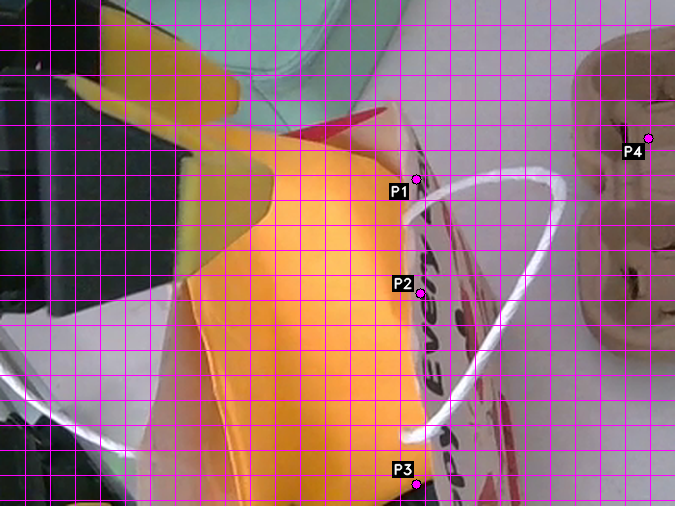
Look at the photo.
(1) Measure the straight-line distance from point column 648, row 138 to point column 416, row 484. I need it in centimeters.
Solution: 28.7 centimeters
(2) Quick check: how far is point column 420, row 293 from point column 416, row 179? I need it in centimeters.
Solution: 4.7 centimeters
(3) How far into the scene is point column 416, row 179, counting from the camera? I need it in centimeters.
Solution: 27.1 centimeters
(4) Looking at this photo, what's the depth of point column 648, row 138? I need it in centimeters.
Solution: 47.2 centimeters
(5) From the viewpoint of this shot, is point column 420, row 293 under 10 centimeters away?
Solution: No
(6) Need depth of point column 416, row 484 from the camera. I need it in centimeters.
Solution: 34.8 centimeters
